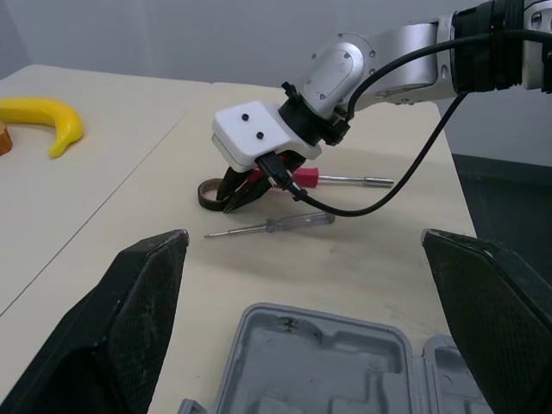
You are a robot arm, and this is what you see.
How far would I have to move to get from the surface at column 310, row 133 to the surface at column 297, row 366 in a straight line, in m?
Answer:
Roughly 0.183 m.
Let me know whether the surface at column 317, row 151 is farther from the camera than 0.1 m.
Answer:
Yes.
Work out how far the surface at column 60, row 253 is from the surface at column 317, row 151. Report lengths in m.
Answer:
Roughly 0.266 m.
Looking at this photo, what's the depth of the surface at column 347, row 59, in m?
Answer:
Roughly 0.259 m.
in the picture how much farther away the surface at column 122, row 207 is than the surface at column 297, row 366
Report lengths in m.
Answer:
Roughly 0.145 m.
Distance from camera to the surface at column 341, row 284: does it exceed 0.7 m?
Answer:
No.
